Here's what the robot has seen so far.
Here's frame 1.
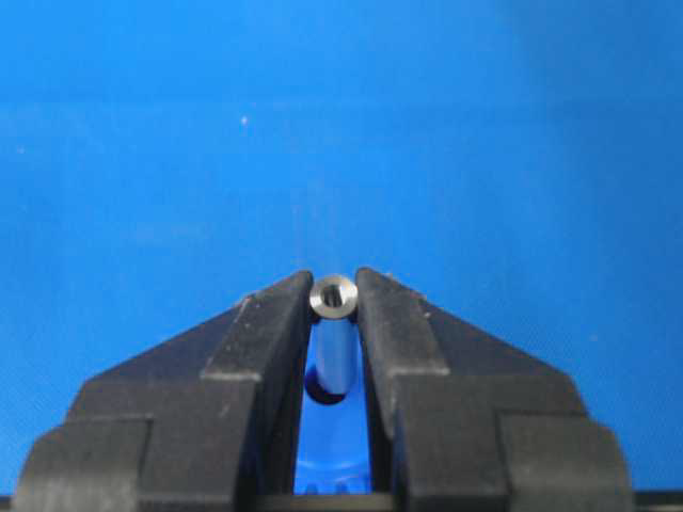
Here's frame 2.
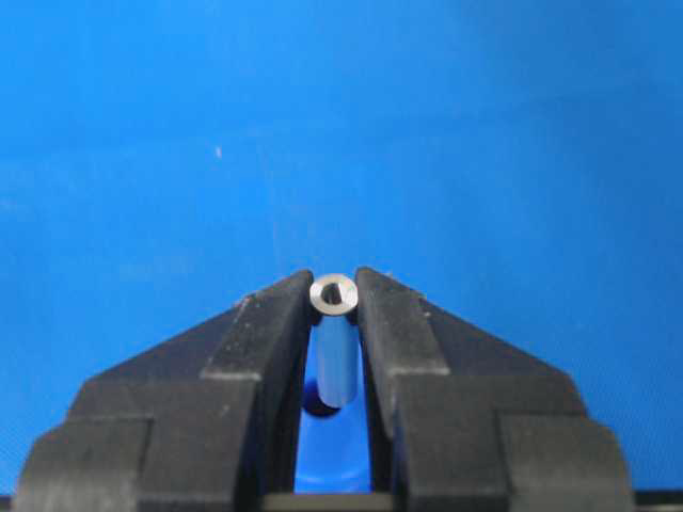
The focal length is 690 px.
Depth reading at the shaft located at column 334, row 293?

161 millimeters.

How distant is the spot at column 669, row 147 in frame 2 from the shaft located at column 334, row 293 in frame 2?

199 millimeters.

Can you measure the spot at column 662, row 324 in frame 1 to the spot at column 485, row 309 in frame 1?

64 millimeters.

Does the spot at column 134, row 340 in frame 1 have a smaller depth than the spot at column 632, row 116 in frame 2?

Yes.

